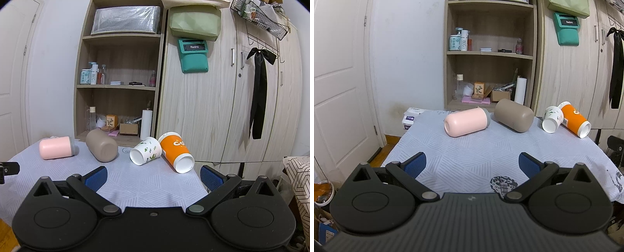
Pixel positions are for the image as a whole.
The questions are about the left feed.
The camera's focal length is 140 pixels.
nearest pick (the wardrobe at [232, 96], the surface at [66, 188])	the surface at [66, 188]
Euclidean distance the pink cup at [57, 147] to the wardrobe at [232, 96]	80.6 cm
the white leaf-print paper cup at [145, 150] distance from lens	41.3 cm
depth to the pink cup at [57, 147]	36.1 cm
